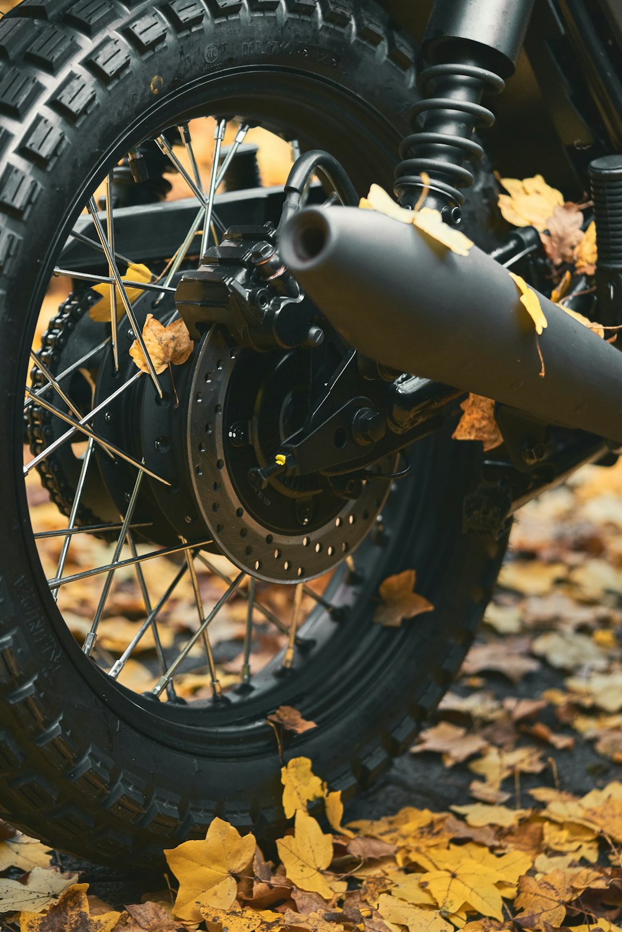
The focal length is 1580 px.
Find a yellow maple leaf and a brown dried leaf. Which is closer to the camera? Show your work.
Yellow maple leaf: at (418, 220), depth ≈ 95.2 cm
Brown dried leaf: at (450, 743), depth ≈ 149.1 cm
Depths: 95.2 < 149.1
Closer to the camera: yellow maple leaf
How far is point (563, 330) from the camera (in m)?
1.075
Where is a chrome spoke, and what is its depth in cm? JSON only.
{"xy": [122, 292], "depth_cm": 113.3}
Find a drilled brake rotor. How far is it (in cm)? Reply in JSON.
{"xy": [254, 439], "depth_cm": 114.6}
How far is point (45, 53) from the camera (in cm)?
101.9
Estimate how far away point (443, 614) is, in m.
1.372
